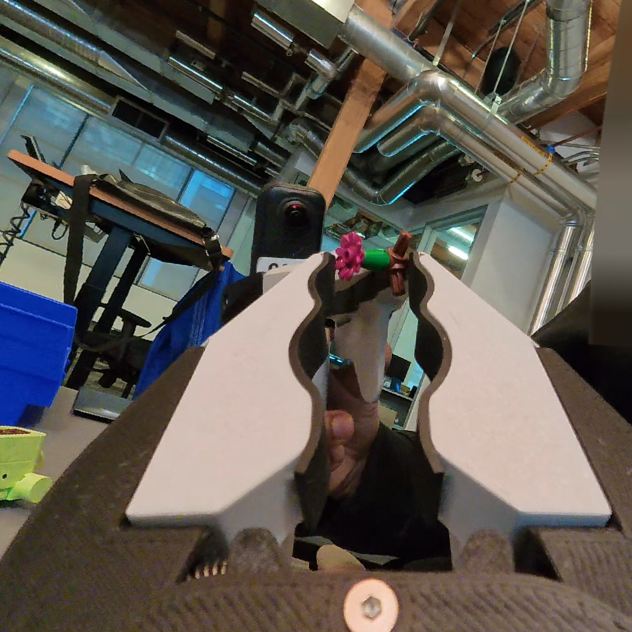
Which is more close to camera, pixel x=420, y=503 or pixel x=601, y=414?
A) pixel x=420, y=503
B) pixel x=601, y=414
B
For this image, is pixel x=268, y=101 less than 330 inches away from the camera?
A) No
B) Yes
B
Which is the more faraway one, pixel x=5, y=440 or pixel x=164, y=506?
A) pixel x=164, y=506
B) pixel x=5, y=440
B
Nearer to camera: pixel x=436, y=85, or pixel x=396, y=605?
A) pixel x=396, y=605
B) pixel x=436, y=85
A
